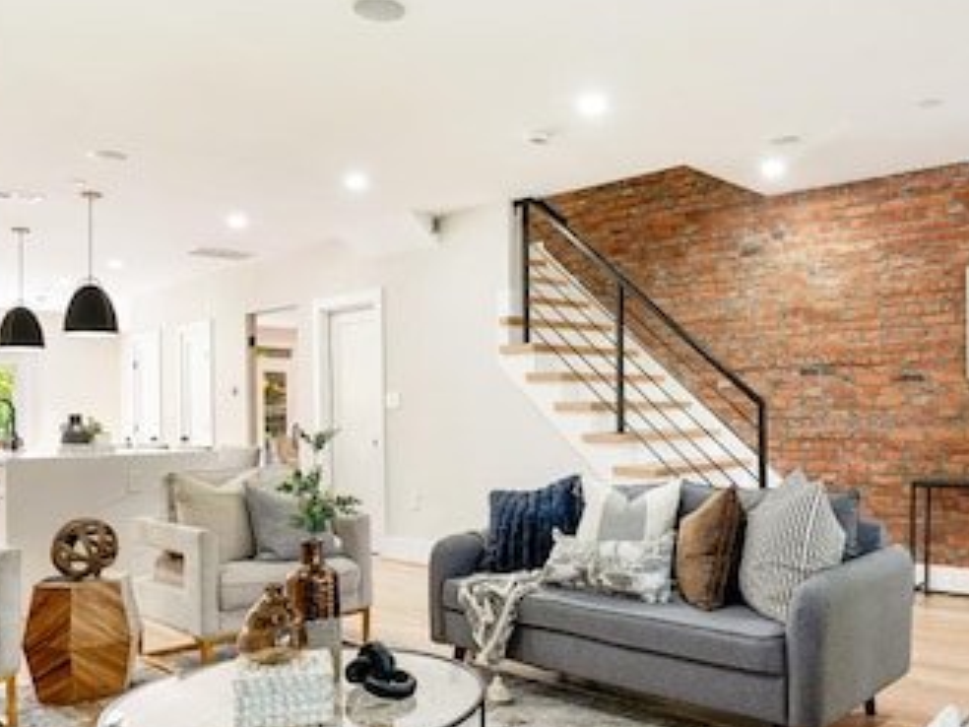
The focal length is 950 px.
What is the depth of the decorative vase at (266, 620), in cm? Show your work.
Edges: (272, 584), (272, 664)
Actual size ≈ 21.6 cm
Apparent size = 664 − 584 = 80 px
Depth = focal length × actual size / apparent size = 950 × 21.6 / 80 = 256.5 cm
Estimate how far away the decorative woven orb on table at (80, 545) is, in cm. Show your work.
Edges: (49, 549), (119, 549)
Actual size ≈ 29.1 cm
Apparent size = 119 − 49 = 70 px
Depth = focal length × actual size / apparent size = 950 × 29.1 / 70 = 394.9 cm
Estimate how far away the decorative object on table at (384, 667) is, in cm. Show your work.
Edges: (358, 649), (411, 695)
Actual size ≈ 19.3 cm
Apparent size = √((411 − 358)² + (695 − 649)²) = 70 px
Depth = focal length × actual size / apparent size = 950 × 19.3 / 70 = 261.9 cm
